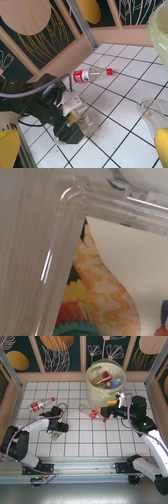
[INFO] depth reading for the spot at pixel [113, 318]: 9 cm
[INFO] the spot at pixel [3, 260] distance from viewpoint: 11 cm
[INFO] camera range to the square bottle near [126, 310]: 9 cm
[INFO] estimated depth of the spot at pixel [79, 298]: 9 cm
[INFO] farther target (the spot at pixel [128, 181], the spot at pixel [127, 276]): the spot at pixel [128, 181]
